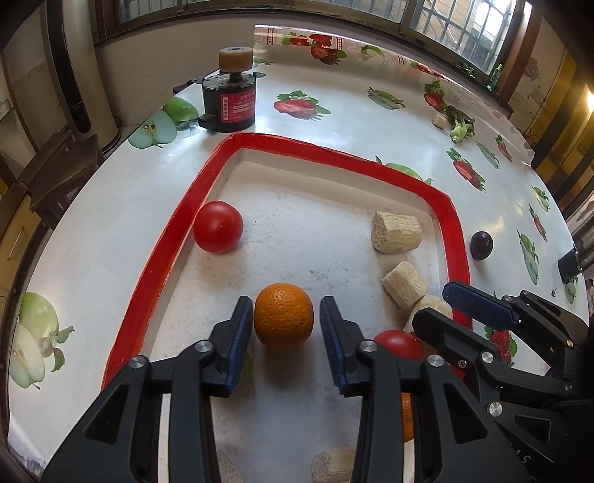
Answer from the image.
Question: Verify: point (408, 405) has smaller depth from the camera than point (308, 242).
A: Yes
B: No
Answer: A

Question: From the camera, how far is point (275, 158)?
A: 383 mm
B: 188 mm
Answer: B

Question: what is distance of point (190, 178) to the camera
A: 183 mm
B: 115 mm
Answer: A

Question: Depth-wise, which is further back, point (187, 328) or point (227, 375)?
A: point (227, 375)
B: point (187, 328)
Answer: B

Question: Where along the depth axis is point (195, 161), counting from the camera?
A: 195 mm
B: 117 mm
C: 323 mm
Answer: A

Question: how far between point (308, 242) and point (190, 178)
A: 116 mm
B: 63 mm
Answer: A

